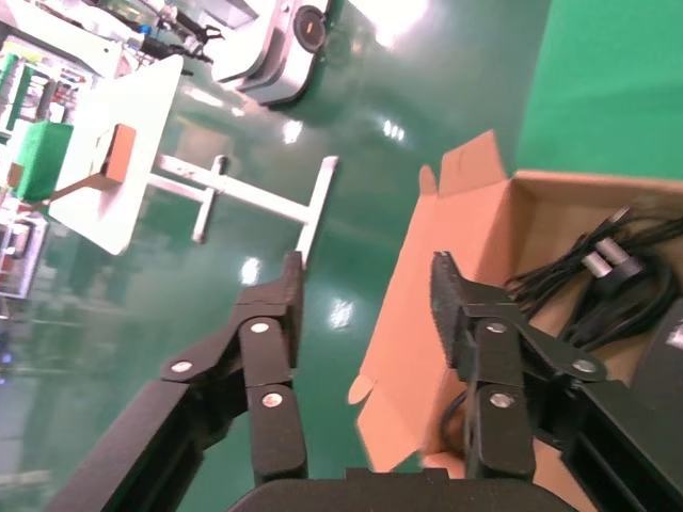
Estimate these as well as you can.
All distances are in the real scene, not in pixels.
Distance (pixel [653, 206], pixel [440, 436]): 0.24 metres.
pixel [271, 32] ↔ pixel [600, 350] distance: 1.87 metres.
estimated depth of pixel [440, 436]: 0.39 metres.
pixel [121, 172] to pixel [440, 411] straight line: 1.01 metres.
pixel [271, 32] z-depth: 1.87 metres.
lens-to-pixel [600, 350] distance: 0.34 metres.
